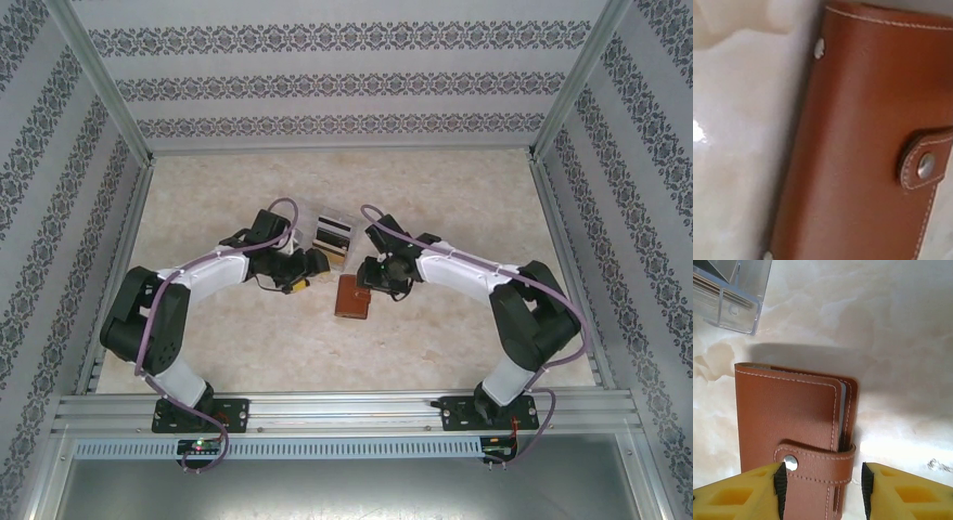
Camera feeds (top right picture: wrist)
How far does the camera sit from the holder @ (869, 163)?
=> 17.6 centimetres, roughly.
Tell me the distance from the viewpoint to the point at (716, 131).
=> Its depth is about 15.1 centimetres.
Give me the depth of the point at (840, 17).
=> 14.8 centimetres or so.
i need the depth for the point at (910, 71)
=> It's roughly 17.0 centimetres from the lens.
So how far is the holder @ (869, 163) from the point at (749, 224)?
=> Best guess: 4.4 centimetres.
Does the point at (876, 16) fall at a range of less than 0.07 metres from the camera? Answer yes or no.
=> no
